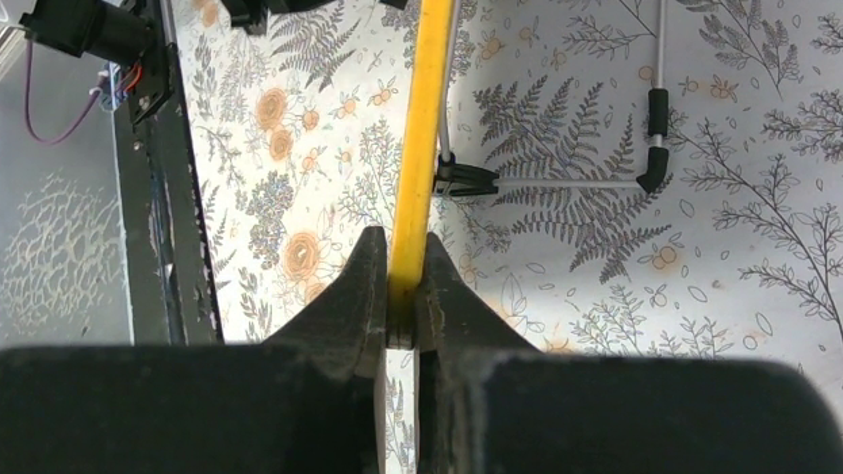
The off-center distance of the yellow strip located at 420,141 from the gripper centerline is 3 millimeters right.
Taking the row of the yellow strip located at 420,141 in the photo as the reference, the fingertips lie below it.
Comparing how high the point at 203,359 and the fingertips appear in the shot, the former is lower.
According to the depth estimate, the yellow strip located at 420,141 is 115 millimeters from the camera.
